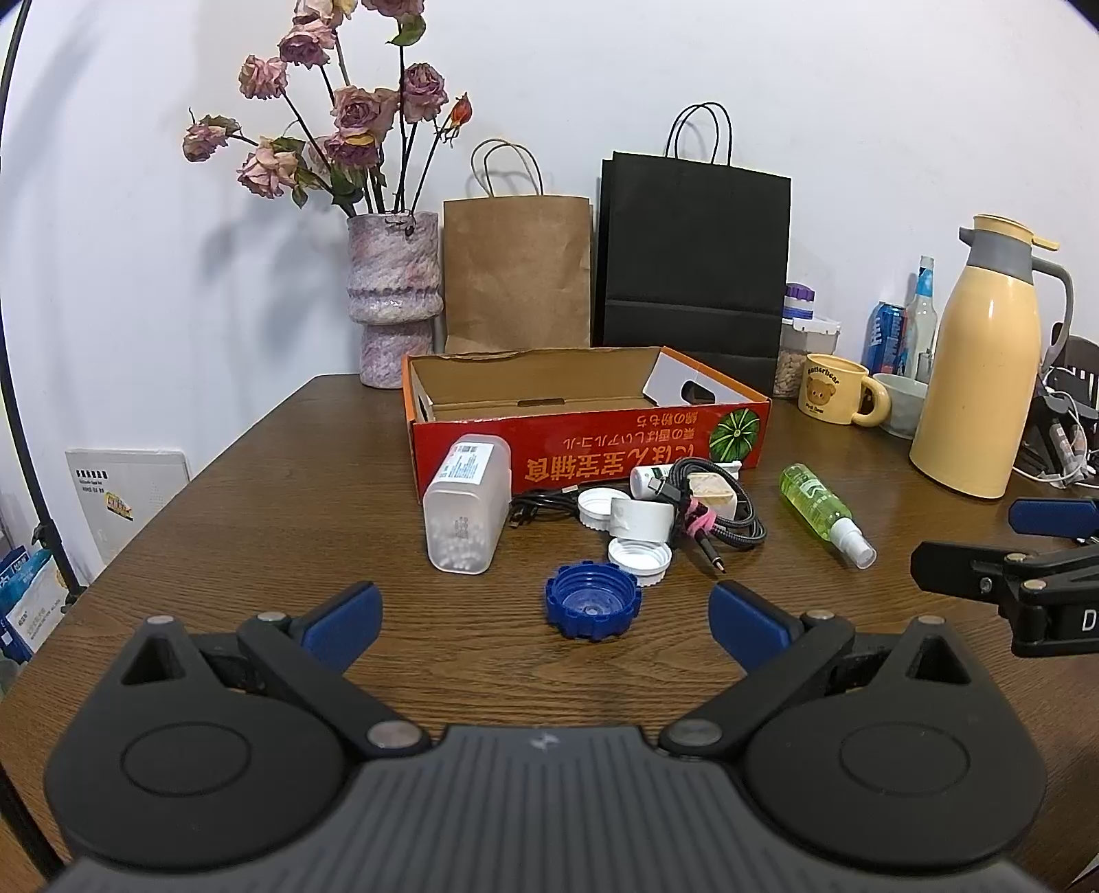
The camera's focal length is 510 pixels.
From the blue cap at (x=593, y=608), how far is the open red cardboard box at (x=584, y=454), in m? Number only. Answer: 0.166
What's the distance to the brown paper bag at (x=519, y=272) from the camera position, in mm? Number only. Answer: 668
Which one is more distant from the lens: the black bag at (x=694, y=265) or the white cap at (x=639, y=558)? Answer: black bag
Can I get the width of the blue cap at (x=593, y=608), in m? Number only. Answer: 0.053
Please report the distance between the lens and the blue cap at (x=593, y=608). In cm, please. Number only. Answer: 27.9
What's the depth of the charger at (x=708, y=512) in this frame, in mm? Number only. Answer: 337
